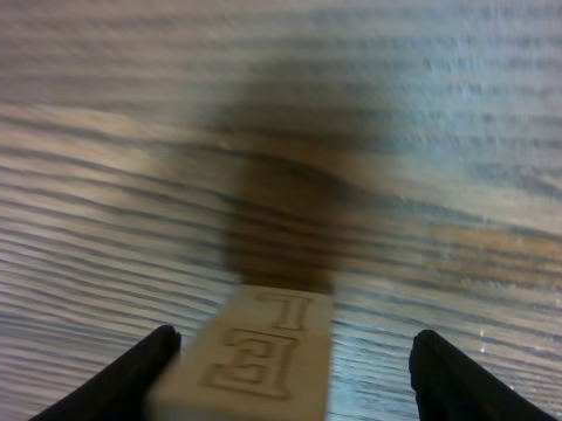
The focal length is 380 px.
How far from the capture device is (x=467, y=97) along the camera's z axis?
101 mm

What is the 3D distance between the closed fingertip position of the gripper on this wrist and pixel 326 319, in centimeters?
0.9

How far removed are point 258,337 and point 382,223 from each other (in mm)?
50

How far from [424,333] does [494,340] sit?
0.04 m

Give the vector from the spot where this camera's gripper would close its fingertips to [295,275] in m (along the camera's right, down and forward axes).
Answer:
(-0.001, -0.014, 0.024)

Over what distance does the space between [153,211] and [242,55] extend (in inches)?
2.16

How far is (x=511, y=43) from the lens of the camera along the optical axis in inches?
3.82

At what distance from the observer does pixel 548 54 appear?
0.314ft

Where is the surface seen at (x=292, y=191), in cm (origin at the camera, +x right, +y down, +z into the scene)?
(0.4, -0.6, 11.4)

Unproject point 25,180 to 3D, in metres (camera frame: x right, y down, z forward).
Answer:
(-0.083, -0.010, 0.128)

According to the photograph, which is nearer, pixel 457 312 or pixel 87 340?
pixel 457 312

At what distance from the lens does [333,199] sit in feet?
0.37

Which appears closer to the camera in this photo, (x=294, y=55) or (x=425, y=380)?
(x=425, y=380)

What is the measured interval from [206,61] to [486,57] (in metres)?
0.08

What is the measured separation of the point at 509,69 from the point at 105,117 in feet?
0.39

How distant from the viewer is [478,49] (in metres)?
0.10

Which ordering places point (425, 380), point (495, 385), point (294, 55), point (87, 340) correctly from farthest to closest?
point (87, 340) → point (294, 55) → point (425, 380) → point (495, 385)

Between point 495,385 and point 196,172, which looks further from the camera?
point 196,172

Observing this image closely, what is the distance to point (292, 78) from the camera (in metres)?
0.11

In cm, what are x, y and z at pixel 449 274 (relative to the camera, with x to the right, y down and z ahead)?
(5.1, 1.9, 11.1)

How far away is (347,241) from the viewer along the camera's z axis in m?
0.11

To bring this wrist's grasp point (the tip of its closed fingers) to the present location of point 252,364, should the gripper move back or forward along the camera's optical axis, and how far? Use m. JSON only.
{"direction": "back", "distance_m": 0.020}

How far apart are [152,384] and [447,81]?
0.10 meters

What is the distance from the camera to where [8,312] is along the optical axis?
0.14 meters

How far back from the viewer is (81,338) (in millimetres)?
136

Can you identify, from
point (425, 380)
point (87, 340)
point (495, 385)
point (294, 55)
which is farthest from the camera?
point (87, 340)

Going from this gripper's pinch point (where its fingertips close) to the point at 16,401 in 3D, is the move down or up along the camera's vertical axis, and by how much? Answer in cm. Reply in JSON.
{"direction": "down", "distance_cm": 3.6}
